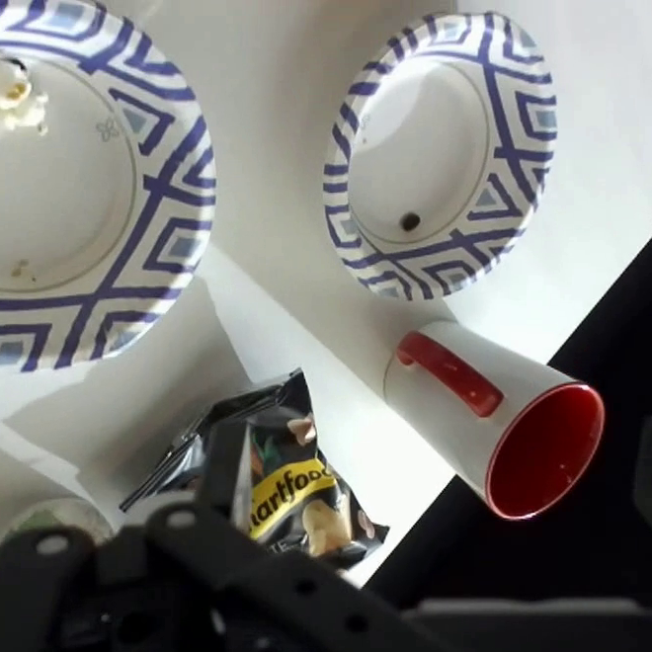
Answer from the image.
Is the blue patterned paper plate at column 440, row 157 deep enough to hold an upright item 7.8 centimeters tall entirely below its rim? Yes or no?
no
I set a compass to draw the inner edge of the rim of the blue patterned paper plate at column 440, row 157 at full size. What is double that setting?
13.4 centimeters
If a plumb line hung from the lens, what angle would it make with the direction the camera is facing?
39 deg
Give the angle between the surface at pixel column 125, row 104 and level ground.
60 deg
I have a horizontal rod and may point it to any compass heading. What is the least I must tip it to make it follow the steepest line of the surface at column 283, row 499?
21 deg
